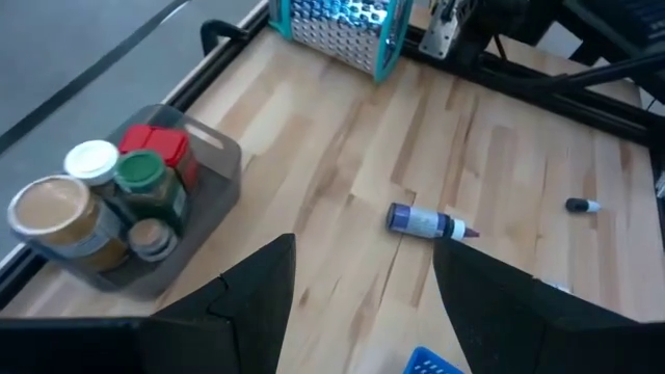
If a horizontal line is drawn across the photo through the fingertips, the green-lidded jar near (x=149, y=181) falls above it.
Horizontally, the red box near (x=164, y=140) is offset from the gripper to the left.
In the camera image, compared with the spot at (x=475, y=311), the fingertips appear higher.
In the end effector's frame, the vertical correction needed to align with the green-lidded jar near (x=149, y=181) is 0.044 meters down.
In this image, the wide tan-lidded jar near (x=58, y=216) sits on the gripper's left.
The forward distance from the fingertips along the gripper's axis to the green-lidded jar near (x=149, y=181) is 0.202 meters.
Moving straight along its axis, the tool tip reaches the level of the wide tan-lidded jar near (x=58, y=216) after 0.163 meters.
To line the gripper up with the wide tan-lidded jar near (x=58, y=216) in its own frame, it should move 0.248 meters to the left and 0.063 meters down.
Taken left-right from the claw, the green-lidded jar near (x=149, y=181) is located 0.186 meters to the left.
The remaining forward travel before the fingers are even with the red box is 0.270 meters.
